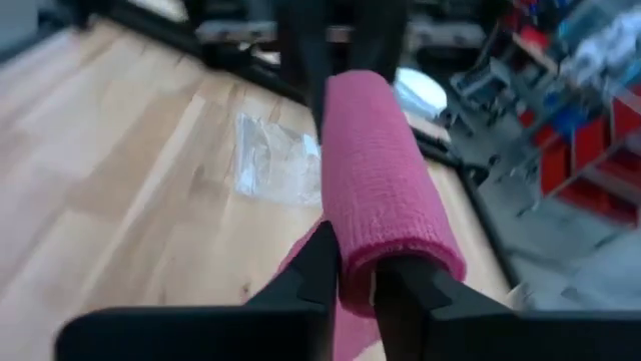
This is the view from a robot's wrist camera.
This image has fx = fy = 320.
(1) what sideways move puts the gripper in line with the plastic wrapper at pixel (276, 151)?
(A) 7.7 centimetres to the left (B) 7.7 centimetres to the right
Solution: A
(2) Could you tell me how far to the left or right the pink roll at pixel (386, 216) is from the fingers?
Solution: 0.7 centimetres to the right
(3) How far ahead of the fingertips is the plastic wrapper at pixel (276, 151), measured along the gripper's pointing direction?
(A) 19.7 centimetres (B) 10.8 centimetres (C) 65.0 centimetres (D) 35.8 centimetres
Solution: D
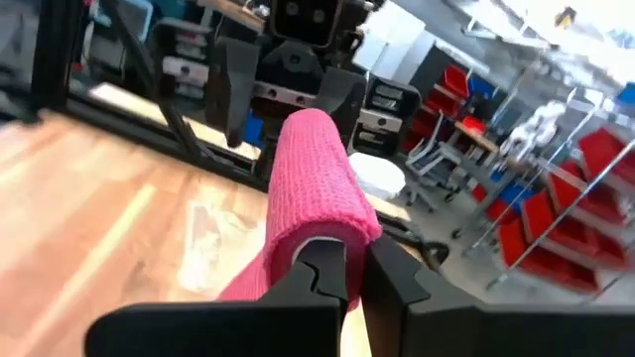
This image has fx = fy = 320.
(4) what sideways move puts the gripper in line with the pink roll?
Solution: 1.0 centimetres to the left
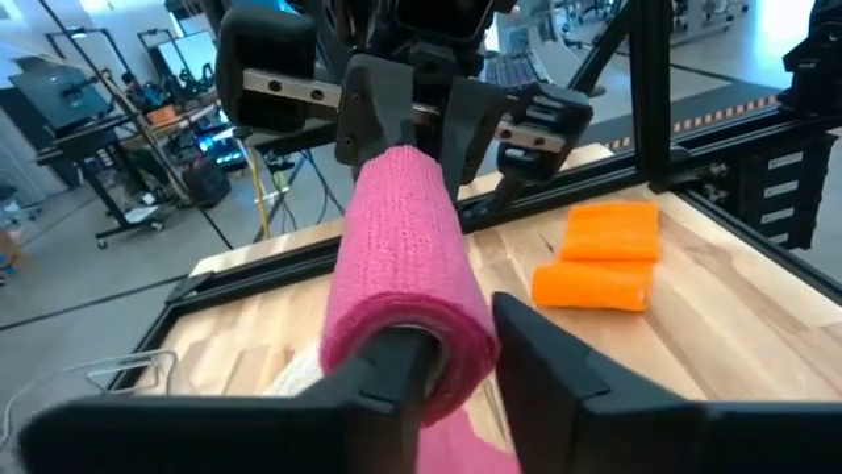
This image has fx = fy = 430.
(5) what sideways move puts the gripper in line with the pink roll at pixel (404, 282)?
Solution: 1.4 centimetres to the left
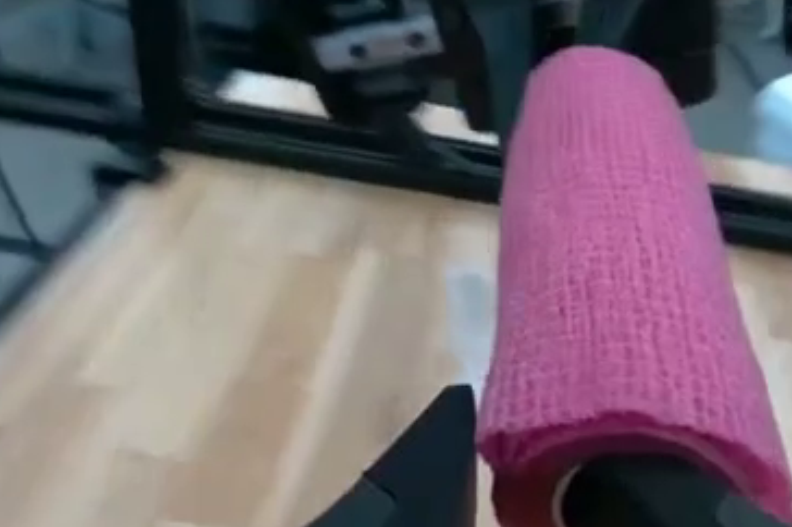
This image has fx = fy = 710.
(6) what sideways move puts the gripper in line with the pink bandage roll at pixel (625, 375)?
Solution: 1.0 centimetres to the right
